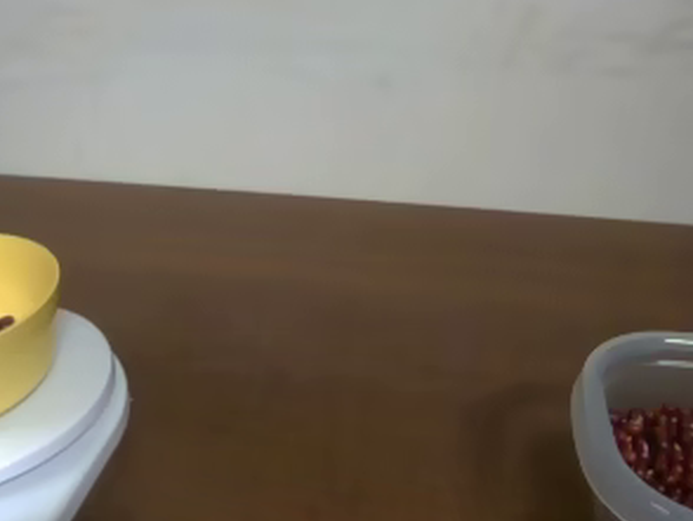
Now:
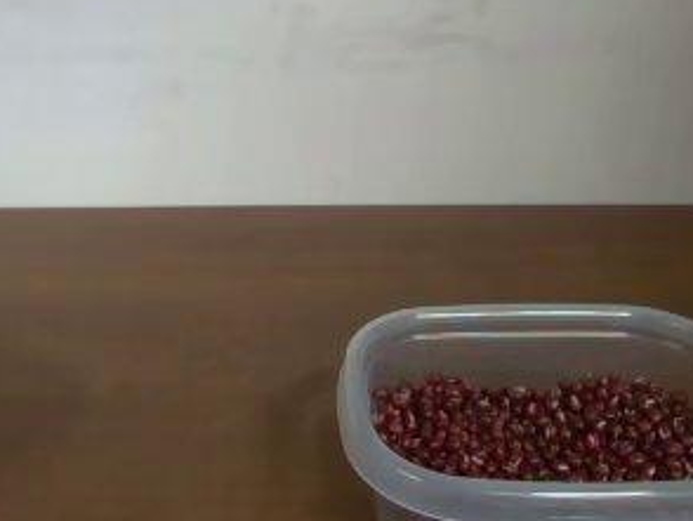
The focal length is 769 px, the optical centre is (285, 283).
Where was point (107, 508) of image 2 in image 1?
[311, 495]
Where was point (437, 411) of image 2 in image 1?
[672, 443]
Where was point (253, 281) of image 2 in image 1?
[452, 284]
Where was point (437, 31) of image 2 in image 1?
[672, 38]
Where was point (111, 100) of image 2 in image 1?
[320, 91]
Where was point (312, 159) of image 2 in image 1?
[517, 164]
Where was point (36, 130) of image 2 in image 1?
[243, 117]
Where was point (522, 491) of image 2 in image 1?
out of view
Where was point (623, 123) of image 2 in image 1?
out of view
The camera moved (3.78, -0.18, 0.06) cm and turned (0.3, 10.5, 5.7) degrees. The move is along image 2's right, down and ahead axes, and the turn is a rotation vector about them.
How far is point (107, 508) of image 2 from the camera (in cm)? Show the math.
Match in image 1: (311, 495)
Lens distortion: small
With the camera's turn undone = (311, 495) rotated by (-0.3, -10.5, -5.7) degrees = (191, 504)
Parallax in x = 191 - 107 = 84 px
Pixels from centre = 191 - 285 = -94 px
Depth = (focal length * move right - pixels from centre * move ahead) / parallax = (769 * 3.78 - (-94) * 0.06) / 84 = (2906.82 - (-5.64)) / 84 = 2912.46 / 84 = 34.7 cm
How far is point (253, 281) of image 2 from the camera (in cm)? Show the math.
Match in image 1: (452, 284)
Lens distortion: small
With the camera's turn undone = (452, 284) rotated by (-0.3, -10.5, -5.7) degrees = (308, 279)
Parallax in x = 308 - 253 = 55 px
Pixels from centre = 308 - 285 = 23 px
Depth = (focal length * move right - pixels from centre * move ahead) / parallax = (769 * 3.78 - 23 * 0.06) / 55 = (2906.82 - 1.38) / 55 = 2905.44 / 55 = 52.8 cm
